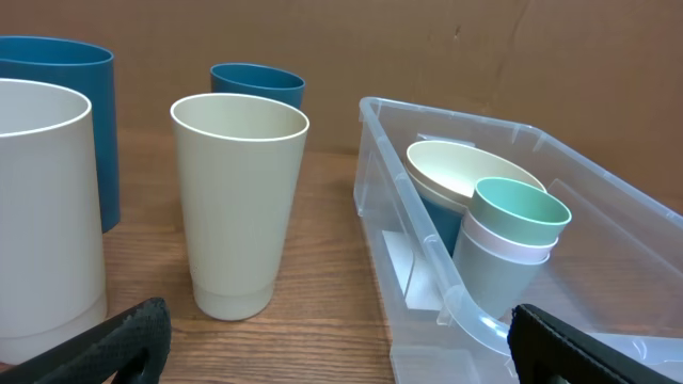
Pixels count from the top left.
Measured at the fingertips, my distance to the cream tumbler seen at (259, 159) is 13 cm.
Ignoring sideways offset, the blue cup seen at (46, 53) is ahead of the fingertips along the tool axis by 25 cm.
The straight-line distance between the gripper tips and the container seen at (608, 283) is 39 cm.
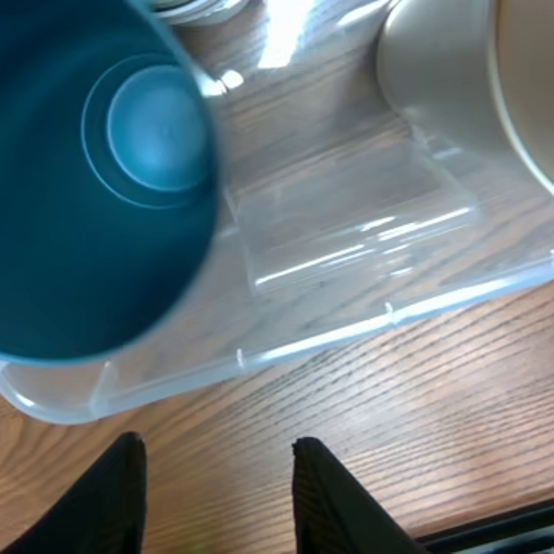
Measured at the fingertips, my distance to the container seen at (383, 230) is 22 cm.
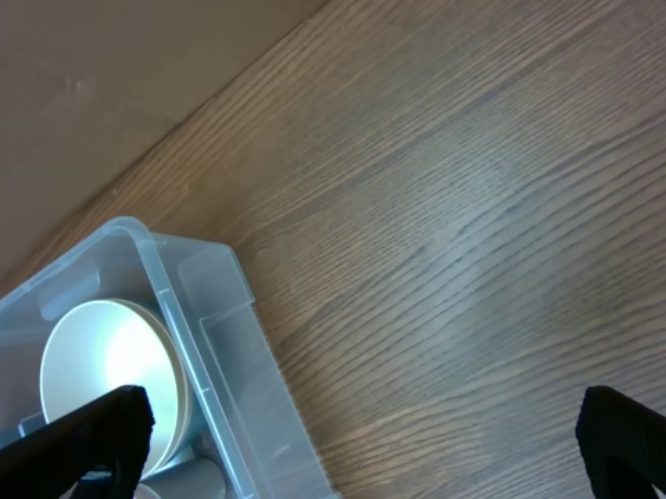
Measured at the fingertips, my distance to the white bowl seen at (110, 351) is 43 cm.
